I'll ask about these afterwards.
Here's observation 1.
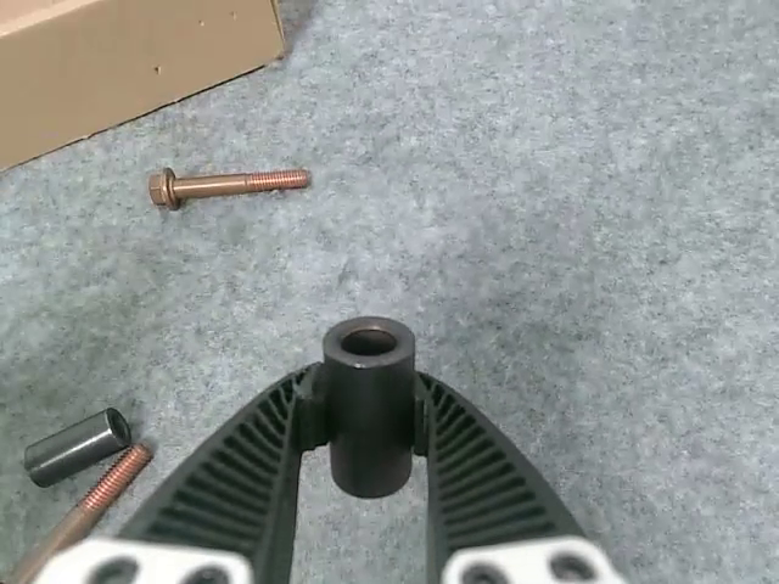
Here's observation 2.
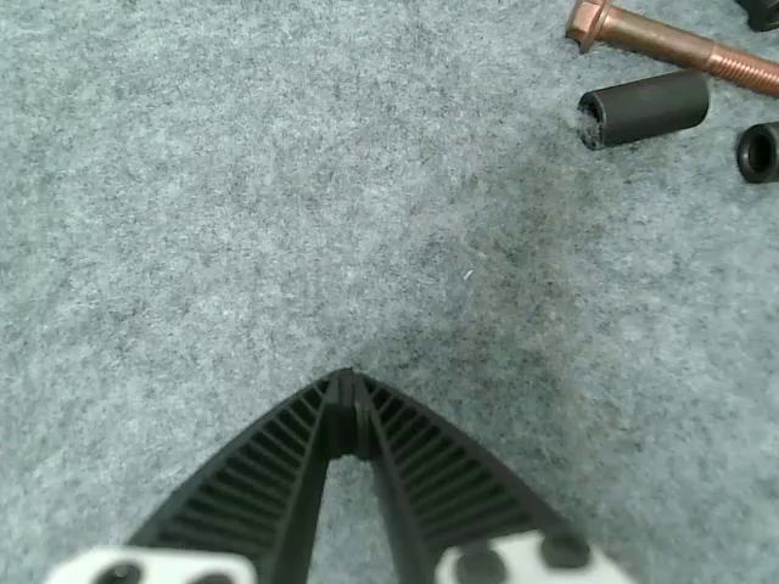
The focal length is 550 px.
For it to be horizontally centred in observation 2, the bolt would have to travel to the left.
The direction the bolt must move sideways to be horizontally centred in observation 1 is right.
